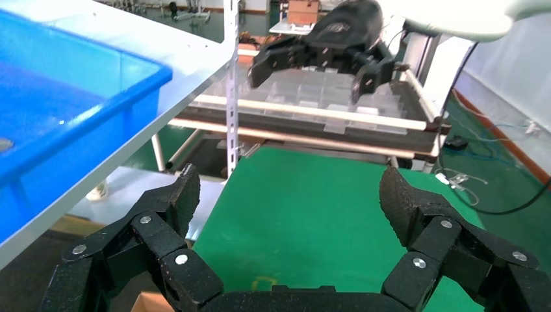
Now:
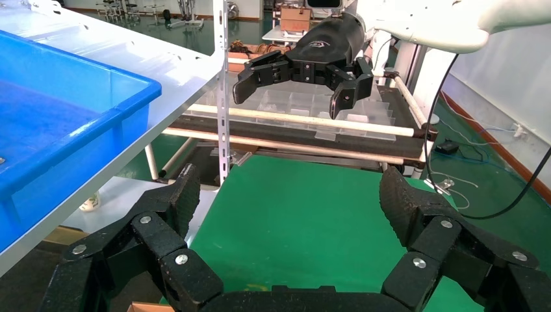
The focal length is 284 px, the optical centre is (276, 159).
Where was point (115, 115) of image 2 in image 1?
[124, 99]
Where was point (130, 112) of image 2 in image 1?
[140, 97]
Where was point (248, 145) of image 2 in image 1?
[255, 138]
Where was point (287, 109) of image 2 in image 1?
[296, 101]
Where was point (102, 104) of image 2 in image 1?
[111, 90]
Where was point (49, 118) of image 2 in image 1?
[57, 103]
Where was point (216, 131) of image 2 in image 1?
[224, 122]
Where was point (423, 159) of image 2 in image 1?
[435, 153]
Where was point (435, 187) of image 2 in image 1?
[448, 182]
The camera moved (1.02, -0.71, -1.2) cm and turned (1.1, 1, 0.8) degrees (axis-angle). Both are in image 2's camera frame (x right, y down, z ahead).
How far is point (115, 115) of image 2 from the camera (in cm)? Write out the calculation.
In image 1: (124, 99)
Lens distortion: small
With the camera's turn undone = (124, 99) rotated by (-1.1, -1, -0.8) degrees = (117, 106)
Disparity in y = 106 - 115 = -9 px, too small to triangulate
Depth ≈ 29.5 cm
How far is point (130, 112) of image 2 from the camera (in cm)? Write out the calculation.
In image 1: (140, 97)
Lens distortion: small
With the camera's turn undone = (140, 97) rotated by (-1.1, -1, -0.8) degrees = (134, 104)
Disparity in y = 104 - 112 = -8 px, too small to triangulate
Depth ≈ 31.9 cm
